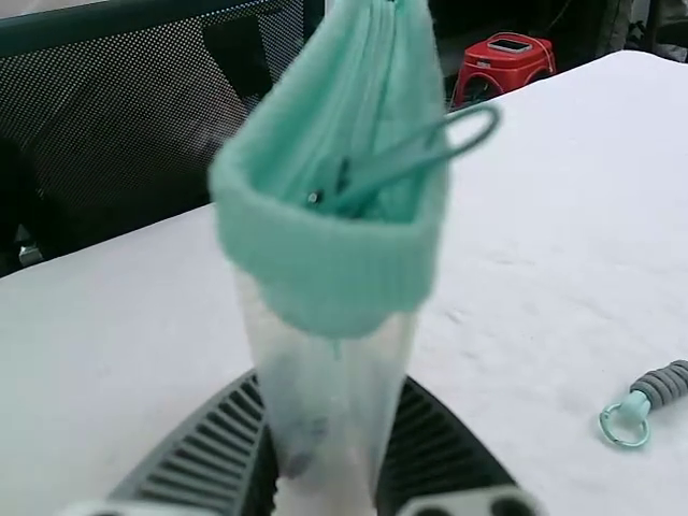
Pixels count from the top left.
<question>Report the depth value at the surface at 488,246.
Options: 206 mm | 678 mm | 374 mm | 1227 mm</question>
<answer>374 mm</answer>
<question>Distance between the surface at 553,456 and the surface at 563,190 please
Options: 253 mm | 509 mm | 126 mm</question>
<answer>253 mm</answer>
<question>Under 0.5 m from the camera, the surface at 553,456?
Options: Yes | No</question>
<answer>Yes</answer>
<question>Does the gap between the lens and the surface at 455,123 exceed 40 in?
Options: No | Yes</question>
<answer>No</answer>
